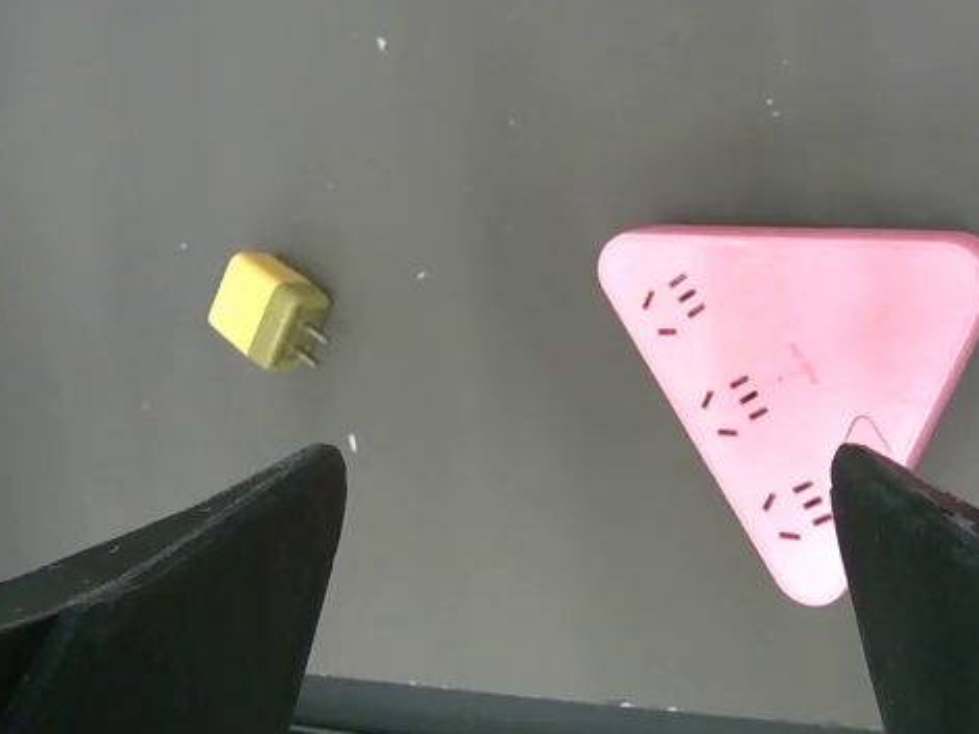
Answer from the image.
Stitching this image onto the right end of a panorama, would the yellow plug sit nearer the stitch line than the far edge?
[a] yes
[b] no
[a] yes
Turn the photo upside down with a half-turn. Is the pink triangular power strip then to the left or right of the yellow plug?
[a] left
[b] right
[a] left
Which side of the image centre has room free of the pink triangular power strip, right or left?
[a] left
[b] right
[a] left
